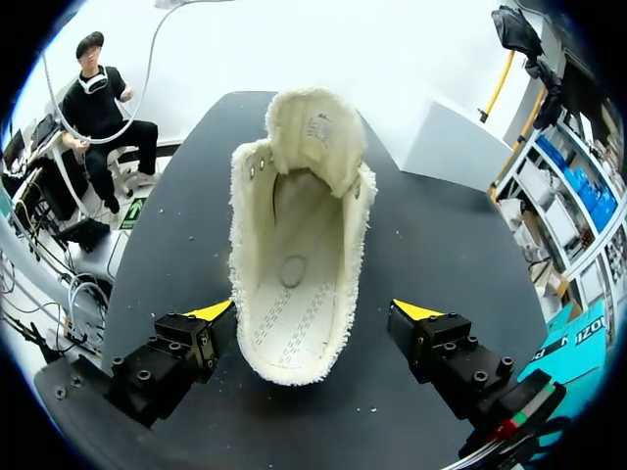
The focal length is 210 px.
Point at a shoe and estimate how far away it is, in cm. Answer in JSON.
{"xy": [320, 222], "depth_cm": 20.2}
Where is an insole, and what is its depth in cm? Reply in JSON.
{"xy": [292, 303], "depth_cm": 15.4}
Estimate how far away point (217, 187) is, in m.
0.231
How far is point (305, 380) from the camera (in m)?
0.091
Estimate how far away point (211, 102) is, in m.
1.193
